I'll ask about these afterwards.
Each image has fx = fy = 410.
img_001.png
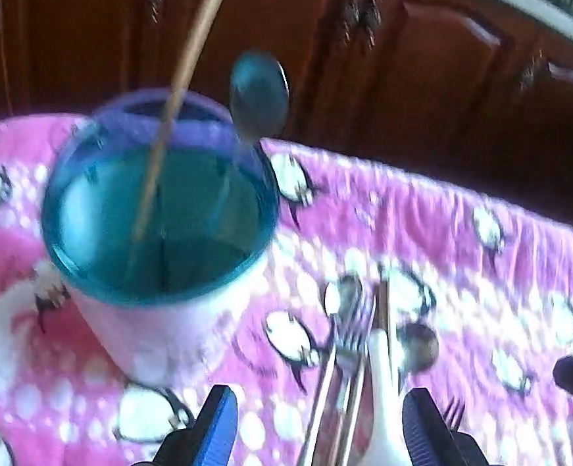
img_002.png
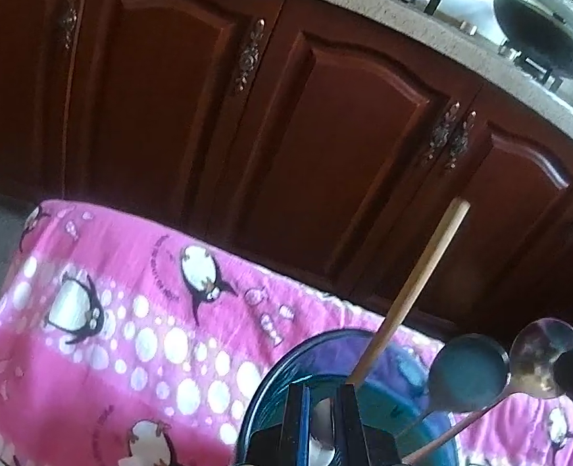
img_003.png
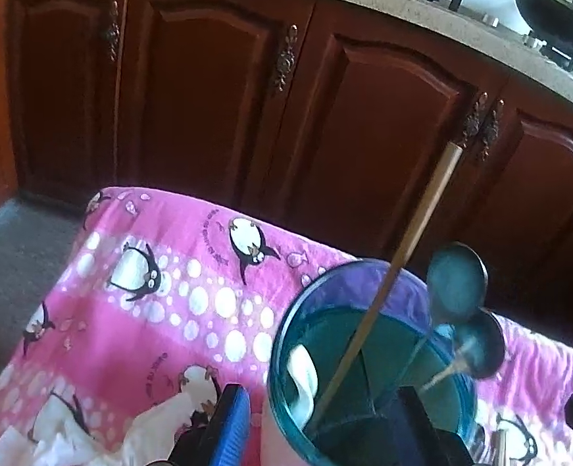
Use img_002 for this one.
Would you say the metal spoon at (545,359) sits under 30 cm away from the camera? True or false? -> true
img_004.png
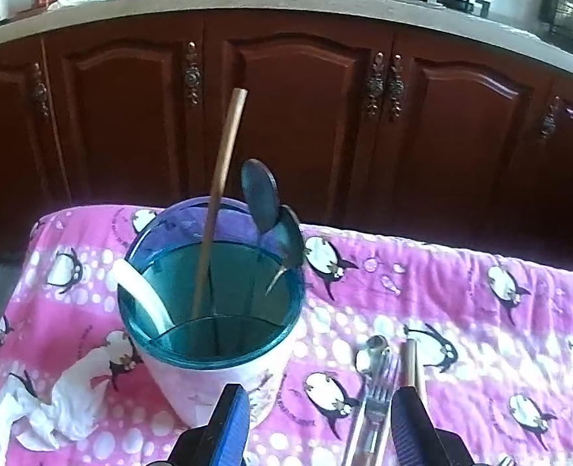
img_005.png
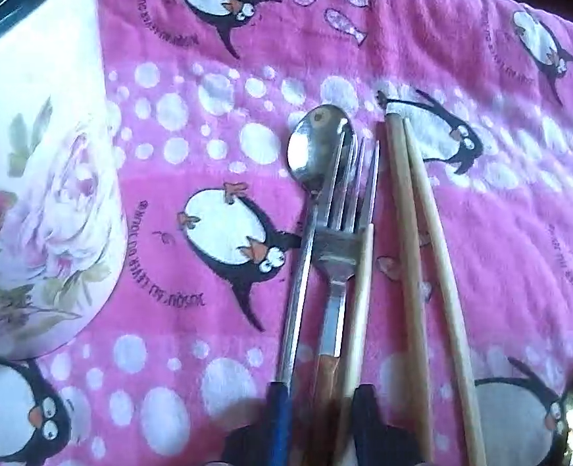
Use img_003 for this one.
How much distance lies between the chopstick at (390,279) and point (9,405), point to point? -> 29.7 cm
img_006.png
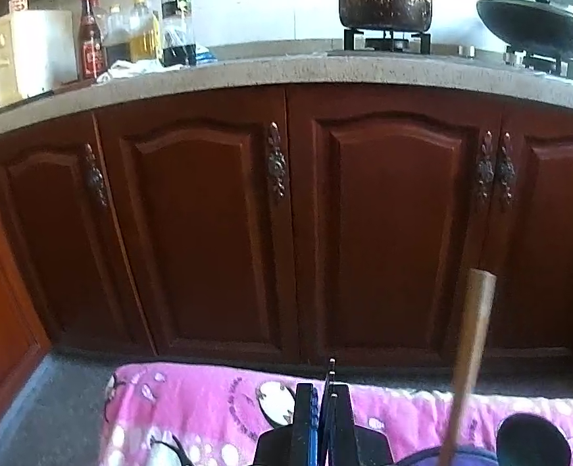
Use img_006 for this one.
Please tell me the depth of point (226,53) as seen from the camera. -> 114.8 cm
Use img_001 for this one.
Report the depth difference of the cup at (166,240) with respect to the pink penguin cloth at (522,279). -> -14.8 cm
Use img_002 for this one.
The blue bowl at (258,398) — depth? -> 16.1 cm
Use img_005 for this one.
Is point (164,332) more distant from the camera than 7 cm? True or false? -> true
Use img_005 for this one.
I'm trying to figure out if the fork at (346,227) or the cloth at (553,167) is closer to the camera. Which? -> the fork
